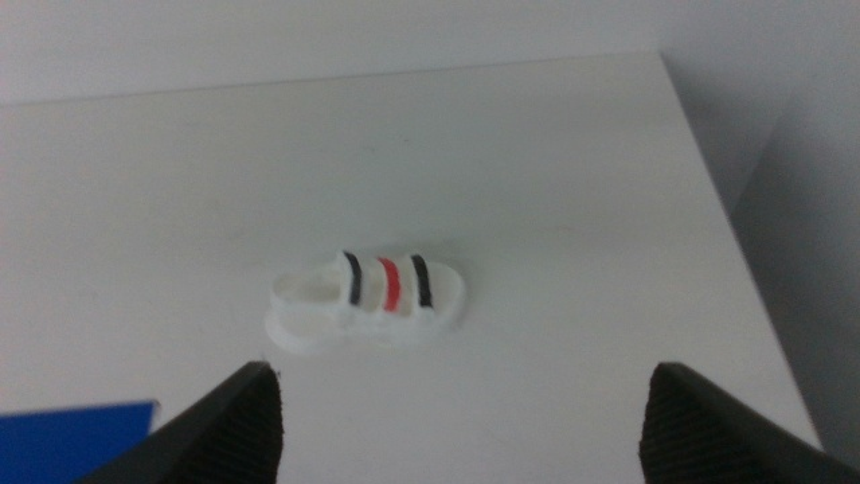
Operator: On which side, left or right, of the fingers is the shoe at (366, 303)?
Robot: Left
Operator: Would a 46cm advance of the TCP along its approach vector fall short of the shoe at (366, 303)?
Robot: No
